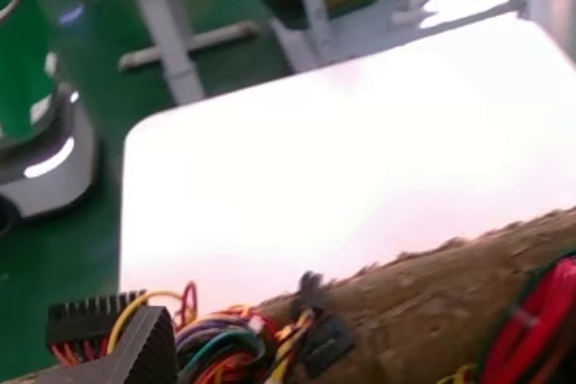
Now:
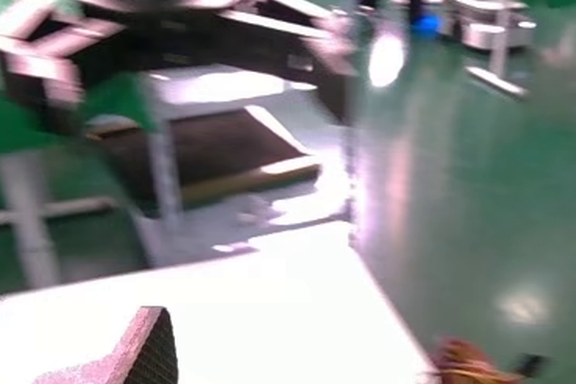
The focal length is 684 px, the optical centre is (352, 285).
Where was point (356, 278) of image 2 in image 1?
[549, 60]
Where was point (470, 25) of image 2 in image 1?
out of view
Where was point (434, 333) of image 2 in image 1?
out of view
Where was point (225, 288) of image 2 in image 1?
[389, 85]
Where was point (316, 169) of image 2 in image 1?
out of view
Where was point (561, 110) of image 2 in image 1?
out of view
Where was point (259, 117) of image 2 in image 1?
out of view
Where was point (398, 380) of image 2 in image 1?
out of view
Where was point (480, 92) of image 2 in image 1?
out of view
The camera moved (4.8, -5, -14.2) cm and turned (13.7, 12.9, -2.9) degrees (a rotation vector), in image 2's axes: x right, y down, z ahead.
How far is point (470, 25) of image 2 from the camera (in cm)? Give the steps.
In image 1: out of view, so can't triangulate
Estimated depth ≈ 411.6 cm
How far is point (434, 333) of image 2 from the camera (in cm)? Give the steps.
In image 1: out of view, so can't triangulate
Estimated depth ≈ 193.5 cm
